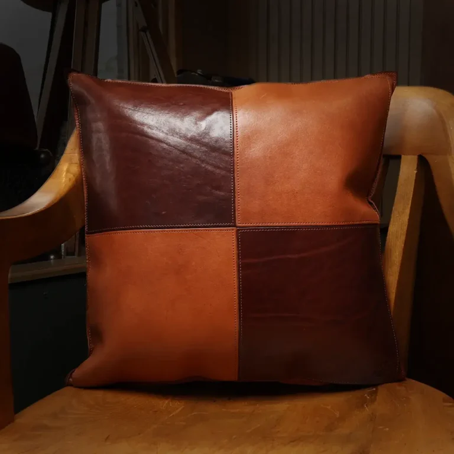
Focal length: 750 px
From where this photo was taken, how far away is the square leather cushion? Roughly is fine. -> 97 cm, roughly.
